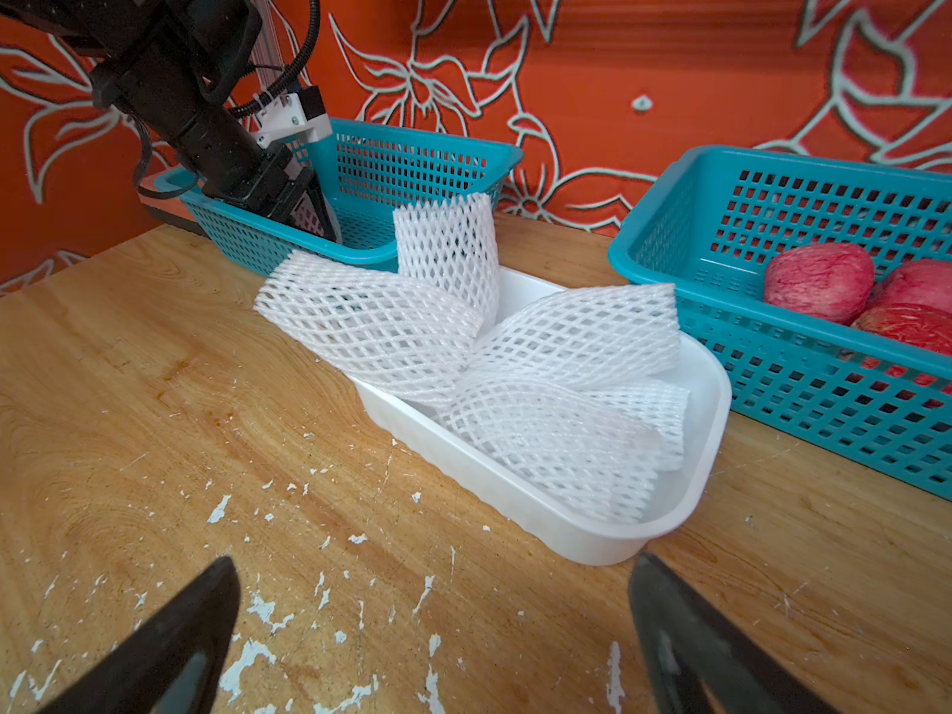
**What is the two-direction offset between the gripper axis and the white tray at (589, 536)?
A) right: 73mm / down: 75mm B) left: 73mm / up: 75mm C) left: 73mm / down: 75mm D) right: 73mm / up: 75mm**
A

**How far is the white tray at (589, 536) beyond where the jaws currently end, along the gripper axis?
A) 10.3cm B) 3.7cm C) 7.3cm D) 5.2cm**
C

